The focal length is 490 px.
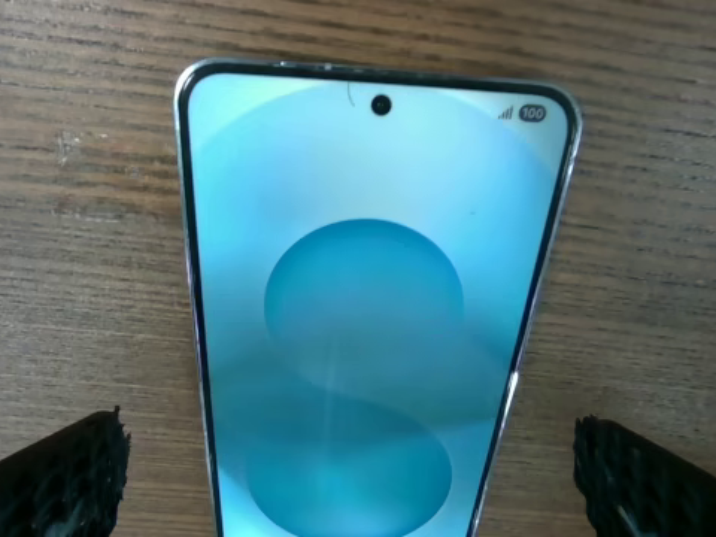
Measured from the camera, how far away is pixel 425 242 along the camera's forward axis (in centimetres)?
9.5

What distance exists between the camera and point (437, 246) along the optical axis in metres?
0.10

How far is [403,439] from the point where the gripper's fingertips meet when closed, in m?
0.03

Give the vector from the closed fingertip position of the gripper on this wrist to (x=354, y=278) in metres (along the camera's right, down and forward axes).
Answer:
(0.000, -0.032, 0.003)

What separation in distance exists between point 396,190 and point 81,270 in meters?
0.07

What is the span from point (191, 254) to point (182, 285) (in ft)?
0.05

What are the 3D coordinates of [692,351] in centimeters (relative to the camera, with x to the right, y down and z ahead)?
(8.4, 2.1, 12.0)

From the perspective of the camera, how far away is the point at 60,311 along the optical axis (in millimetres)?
109

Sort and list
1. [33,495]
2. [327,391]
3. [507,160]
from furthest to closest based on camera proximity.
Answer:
1. [327,391]
2. [507,160]
3. [33,495]

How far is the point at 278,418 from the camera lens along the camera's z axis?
11.4 cm

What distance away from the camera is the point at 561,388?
0.12 meters

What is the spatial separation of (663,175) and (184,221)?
0.324ft

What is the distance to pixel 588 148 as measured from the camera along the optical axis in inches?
3.84

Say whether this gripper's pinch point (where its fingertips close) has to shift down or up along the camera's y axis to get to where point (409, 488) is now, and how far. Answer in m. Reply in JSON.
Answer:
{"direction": "down", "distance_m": 0.023}

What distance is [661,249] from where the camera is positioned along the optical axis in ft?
0.35

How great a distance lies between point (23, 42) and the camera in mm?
87

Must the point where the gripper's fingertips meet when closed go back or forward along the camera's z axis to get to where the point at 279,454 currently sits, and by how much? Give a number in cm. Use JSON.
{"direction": "forward", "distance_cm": 2.4}

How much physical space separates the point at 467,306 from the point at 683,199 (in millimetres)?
52

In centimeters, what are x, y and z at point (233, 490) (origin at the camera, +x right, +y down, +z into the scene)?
(-3.2, 5.8, 12.5)

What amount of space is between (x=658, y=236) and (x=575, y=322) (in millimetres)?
26

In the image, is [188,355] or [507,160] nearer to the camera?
[507,160]

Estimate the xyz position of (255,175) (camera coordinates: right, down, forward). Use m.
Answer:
(-0.019, -0.017, 0.089)

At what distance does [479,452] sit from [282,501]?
5.3 centimetres

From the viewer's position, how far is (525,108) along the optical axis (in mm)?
86

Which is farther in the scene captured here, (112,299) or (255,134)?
(112,299)

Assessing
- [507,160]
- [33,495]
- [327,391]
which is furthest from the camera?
[327,391]

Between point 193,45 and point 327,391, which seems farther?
point 327,391
